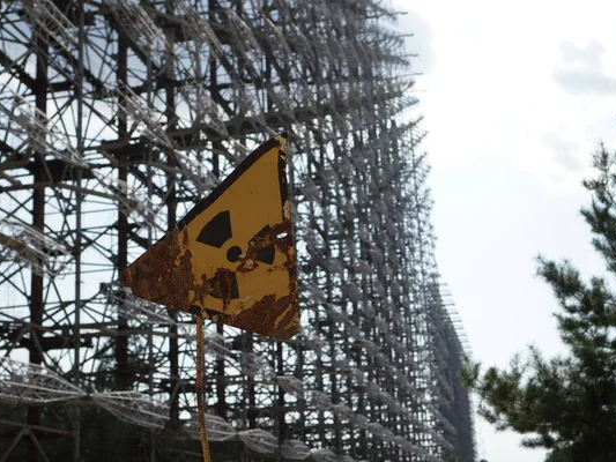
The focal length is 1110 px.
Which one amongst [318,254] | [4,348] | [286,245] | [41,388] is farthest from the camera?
[318,254]

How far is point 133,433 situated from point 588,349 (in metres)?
16.7

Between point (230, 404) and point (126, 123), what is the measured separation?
8.12m

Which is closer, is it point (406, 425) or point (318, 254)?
point (318, 254)

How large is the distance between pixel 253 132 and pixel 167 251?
23262 millimetres

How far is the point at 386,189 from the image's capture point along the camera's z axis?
4633cm

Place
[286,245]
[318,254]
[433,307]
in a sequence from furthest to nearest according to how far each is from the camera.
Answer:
[433,307]
[318,254]
[286,245]

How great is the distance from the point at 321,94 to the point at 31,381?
19.7m

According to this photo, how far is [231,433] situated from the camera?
23.2 m

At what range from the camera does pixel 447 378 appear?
2682 inches

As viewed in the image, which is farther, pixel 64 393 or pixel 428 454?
pixel 428 454

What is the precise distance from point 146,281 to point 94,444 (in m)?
23.3

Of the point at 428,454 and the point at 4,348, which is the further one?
the point at 428,454

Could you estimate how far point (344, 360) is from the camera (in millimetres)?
32425

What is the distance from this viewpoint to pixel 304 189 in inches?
1198

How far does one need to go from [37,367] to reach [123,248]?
9.32m

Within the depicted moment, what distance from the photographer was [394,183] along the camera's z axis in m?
50.1

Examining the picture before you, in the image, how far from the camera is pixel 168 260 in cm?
483

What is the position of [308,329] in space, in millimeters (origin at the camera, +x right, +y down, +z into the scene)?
(0, 2873, 32159)

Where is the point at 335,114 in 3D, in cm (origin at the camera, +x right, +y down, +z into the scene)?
(87, -363, 3455)

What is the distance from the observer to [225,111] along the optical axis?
102ft

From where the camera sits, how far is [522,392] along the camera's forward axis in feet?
39.0

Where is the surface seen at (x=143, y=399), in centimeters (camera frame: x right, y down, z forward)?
(-285, 292, 1918)
